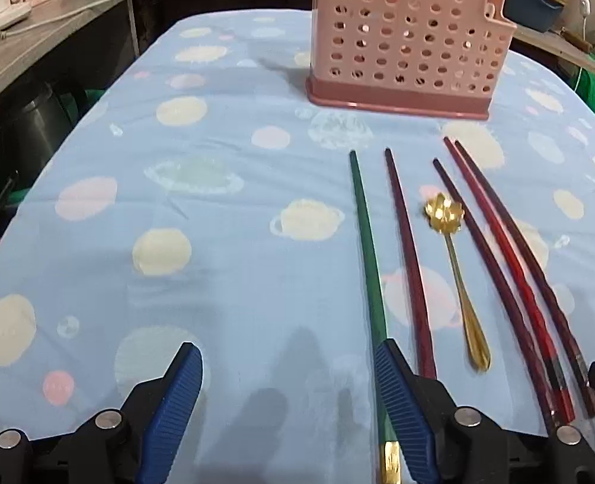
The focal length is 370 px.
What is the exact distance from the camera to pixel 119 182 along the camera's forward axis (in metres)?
0.235

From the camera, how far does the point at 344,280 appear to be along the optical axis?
195mm

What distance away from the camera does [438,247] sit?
0.214 meters

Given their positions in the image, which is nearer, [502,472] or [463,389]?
[502,472]

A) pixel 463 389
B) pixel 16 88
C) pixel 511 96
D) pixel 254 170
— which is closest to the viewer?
pixel 463 389

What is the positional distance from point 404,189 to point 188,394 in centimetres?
20.0

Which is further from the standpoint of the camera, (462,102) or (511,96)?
(511,96)

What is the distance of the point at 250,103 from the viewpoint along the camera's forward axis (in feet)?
0.999

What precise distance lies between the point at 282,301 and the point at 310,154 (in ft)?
0.402

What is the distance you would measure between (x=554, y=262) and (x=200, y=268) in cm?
23.6

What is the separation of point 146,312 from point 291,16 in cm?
50.7

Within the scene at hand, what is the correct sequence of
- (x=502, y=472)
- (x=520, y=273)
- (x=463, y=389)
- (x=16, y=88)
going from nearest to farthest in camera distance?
(x=502, y=472), (x=463, y=389), (x=520, y=273), (x=16, y=88)

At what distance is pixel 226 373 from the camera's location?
159 mm

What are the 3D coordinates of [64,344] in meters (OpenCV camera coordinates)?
(-0.123, 0.054, 0.158)

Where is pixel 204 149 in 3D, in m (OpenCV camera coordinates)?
(-0.069, -0.070, 0.261)

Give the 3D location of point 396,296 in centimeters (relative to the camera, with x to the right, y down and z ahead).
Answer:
(5.4, 2.9, 19.1)

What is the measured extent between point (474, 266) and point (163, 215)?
0.643 feet

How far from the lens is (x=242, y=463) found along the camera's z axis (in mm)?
133

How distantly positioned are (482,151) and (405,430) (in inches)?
10.72

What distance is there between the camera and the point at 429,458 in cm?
6.5

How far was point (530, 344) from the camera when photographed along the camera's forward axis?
0.170m

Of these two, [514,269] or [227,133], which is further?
[227,133]

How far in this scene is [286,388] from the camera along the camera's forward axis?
0.514ft
